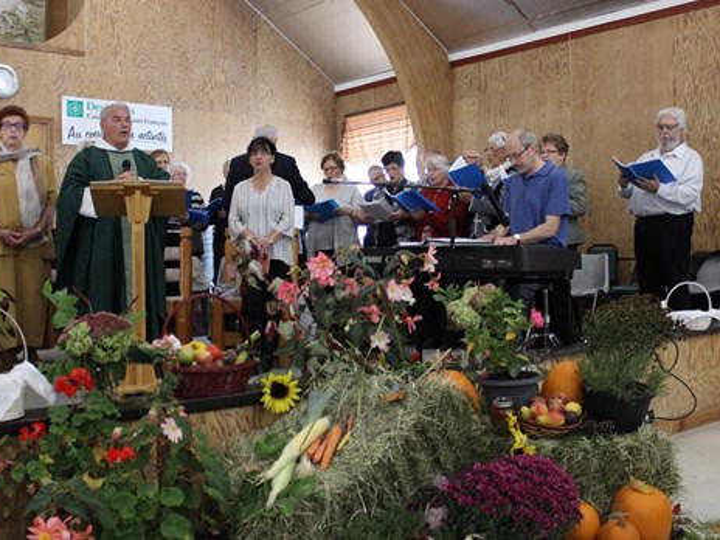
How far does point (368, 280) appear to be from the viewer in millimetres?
2967

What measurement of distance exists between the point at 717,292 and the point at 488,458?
4.17 m

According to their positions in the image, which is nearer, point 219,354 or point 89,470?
point 89,470

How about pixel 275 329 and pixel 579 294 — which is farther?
pixel 579 294

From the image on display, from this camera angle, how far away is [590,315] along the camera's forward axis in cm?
317

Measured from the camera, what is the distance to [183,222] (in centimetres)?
563

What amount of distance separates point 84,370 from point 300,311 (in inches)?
42.1

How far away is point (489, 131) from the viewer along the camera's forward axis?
8.12m

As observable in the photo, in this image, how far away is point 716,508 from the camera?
3.20 m

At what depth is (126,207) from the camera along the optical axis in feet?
9.34

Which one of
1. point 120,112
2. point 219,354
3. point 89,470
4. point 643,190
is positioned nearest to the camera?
point 89,470

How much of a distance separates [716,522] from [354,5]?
6822 mm

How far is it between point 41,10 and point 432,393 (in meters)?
7.37

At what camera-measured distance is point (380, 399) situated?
2.58m

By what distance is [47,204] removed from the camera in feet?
15.1

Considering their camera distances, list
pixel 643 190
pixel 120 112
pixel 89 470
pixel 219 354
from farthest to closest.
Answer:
pixel 643 190, pixel 120 112, pixel 219 354, pixel 89 470

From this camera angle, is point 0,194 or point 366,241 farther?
point 366,241

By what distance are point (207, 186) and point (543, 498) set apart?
7.19m

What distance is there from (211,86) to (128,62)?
0.93 m

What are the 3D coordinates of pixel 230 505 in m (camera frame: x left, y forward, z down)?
(0.34, 2.32, 0.62)

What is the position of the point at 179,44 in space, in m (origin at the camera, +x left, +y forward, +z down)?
(1.79, 8.78, -2.24)

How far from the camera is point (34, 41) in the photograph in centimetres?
844

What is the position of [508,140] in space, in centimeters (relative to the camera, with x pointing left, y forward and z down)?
(-75, 449, -66)
